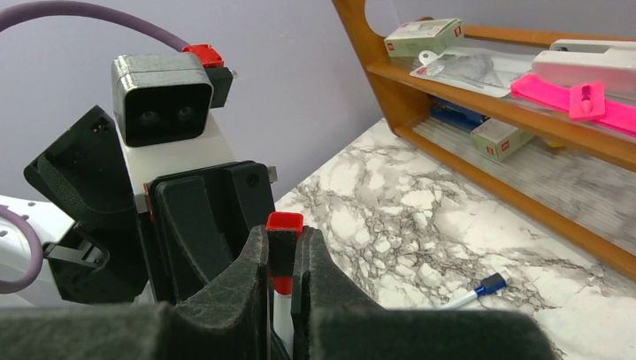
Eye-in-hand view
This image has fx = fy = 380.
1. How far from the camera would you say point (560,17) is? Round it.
0.52 m
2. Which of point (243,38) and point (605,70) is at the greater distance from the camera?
point (243,38)
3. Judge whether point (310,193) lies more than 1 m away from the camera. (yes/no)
no
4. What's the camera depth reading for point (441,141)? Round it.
0.67 m
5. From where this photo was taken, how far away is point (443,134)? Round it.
0.68 m
